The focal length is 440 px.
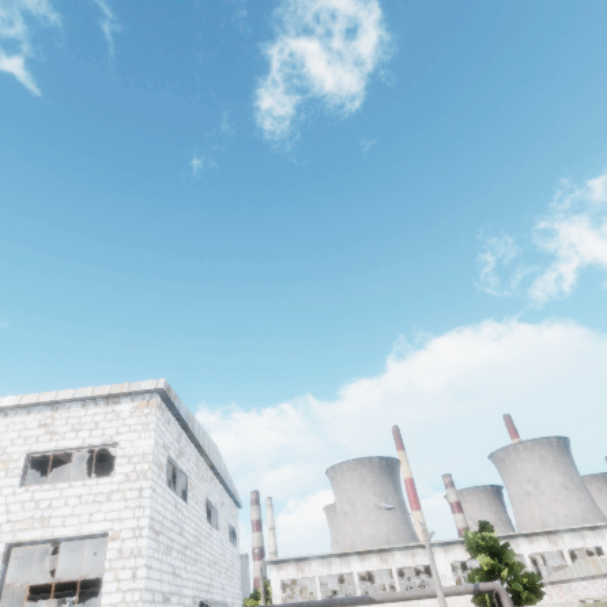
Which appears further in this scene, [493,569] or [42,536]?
[493,569]

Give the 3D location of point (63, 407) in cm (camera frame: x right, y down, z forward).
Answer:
(-790, 350, 1345)

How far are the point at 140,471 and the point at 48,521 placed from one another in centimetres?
279

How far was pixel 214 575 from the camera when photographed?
1874cm

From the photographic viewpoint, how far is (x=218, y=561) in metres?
20.0

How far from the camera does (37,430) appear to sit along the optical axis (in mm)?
12980

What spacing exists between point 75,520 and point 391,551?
43.8 metres

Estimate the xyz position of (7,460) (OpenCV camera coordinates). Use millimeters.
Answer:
(-9131, 4912, 12411)

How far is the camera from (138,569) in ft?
35.1

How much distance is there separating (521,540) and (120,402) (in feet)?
164

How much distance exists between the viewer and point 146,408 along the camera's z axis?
1341 centimetres

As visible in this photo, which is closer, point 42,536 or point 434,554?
point 42,536

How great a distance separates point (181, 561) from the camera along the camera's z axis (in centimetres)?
1402

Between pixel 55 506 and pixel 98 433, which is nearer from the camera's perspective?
pixel 55 506

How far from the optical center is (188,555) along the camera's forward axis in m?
14.9

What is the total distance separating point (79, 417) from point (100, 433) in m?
0.98

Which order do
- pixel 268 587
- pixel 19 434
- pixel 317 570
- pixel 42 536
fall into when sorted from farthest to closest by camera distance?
pixel 268 587 → pixel 317 570 → pixel 19 434 → pixel 42 536

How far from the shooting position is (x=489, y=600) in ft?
97.4

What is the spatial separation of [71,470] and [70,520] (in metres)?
9.65

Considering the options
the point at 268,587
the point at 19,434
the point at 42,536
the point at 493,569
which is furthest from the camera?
the point at 268,587

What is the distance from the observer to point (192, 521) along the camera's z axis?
16.1 metres

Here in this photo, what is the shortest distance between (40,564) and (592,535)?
52959 mm

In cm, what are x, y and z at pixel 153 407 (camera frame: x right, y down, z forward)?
(-487, 344, 1343)
